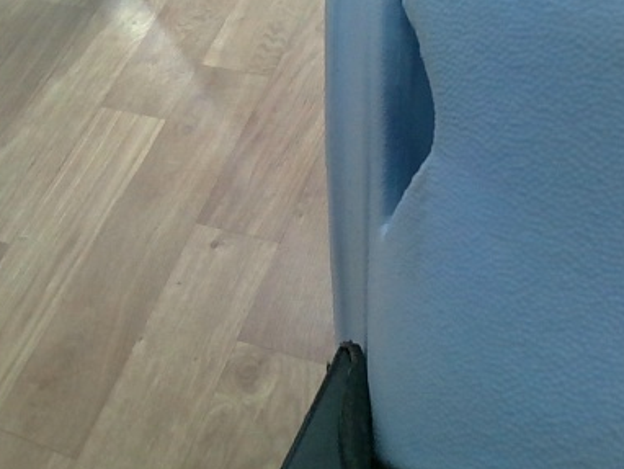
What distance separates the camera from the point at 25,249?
2.695 ft

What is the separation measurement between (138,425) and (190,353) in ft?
0.288

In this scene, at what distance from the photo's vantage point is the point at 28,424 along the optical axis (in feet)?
2.271

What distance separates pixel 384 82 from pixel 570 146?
0.027 m

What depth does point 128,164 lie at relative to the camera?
0.864 m

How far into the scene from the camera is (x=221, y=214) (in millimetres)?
785

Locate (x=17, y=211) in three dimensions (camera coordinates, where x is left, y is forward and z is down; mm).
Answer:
(390, 859, -30)

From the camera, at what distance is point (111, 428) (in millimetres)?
667

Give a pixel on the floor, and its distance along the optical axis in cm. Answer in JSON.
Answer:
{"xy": [40, 234], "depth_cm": 82.8}

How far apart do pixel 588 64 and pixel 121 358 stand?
0.701 m

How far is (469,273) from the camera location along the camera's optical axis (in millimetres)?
67

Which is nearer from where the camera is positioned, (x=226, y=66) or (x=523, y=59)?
(x=523, y=59)

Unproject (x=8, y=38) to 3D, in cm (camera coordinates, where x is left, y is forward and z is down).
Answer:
(49.6, 105.8, -32.1)

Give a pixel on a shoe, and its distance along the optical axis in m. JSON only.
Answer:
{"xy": [577, 149], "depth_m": 0.063}

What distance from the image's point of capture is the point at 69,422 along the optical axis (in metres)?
0.682

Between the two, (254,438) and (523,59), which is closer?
(523,59)

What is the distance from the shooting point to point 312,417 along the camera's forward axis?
7.6 centimetres

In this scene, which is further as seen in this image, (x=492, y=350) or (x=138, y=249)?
(x=138, y=249)

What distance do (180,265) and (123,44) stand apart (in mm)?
429
